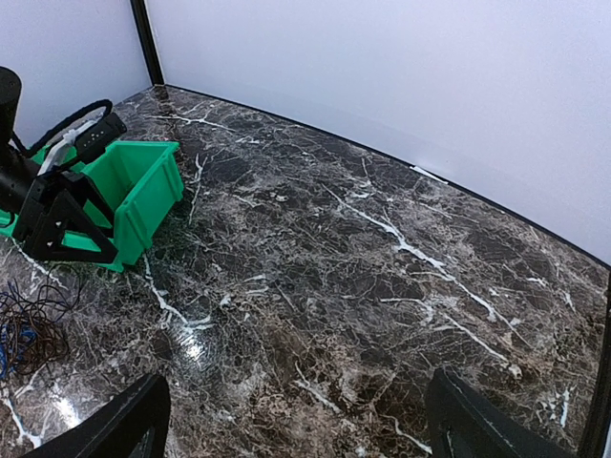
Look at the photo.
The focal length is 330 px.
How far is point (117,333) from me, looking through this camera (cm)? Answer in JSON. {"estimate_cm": 30.3}
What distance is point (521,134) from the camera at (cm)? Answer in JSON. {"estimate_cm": 34.7}
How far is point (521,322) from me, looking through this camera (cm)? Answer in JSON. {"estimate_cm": 28.0}
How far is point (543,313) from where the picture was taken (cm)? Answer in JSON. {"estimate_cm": 28.3}
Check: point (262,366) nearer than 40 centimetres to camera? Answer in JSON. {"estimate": true}
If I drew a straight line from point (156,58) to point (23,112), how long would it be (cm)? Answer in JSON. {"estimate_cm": 41.0}
